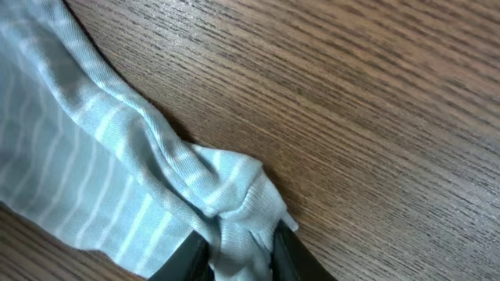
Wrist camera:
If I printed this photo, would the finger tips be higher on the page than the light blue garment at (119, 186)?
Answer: no
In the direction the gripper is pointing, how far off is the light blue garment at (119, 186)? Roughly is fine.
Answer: 13 mm
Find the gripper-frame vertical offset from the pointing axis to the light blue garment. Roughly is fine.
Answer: up: 11 mm
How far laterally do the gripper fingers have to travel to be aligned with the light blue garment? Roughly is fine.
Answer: left: 52 mm
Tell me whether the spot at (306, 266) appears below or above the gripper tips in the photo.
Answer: below
